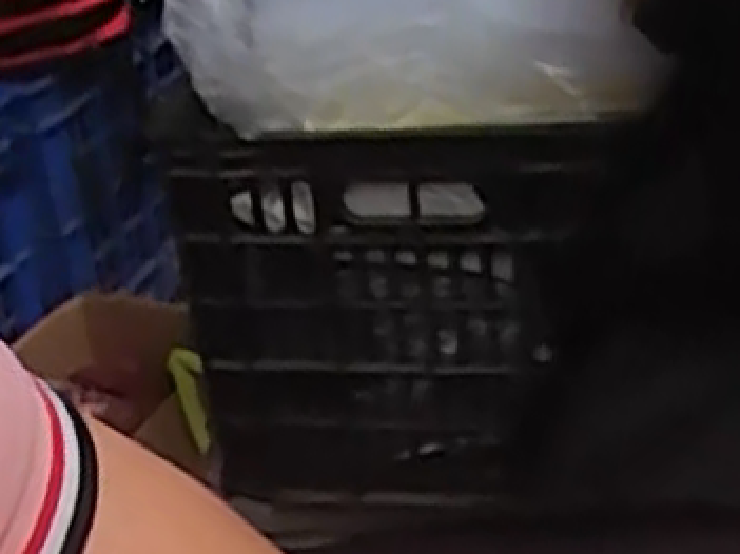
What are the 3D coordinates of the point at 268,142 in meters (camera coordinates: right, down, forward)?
(-0.061, -0.082, 0.873)

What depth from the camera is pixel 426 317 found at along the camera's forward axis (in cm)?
91.7

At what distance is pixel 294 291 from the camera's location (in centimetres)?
91.3

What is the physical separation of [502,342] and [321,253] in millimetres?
128

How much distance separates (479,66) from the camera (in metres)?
0.897

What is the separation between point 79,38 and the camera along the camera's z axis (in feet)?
5.484

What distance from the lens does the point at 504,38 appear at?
0.853 m

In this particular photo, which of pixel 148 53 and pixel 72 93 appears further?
pixel 72 93

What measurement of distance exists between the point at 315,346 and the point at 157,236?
12.9 cm

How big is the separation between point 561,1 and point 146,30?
0.917 metres

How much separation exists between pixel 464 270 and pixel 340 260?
0.078 meters

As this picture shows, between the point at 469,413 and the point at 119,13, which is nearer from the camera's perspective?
the point at 469,413

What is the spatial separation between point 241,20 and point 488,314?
251 mm

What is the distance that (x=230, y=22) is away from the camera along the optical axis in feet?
3.052

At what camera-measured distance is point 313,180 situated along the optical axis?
0.874m

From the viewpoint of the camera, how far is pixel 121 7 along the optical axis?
163.4 centimetres

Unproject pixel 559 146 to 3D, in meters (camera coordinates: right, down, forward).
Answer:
(0.106, -0.073, 0.798)

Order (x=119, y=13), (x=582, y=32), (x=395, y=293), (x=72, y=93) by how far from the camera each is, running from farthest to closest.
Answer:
(x=72, y=93) → (x=119, y=13) → (x=395, y=293) → (x=582, y=32)

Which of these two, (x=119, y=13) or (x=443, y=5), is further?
(x=119, y=13)

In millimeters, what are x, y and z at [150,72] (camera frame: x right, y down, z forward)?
(-259, -242, 1713)

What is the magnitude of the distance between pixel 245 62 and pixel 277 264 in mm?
128

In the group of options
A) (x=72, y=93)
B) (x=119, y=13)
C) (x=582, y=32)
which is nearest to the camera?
(x=582, y=32)

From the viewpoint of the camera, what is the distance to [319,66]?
2.822ft
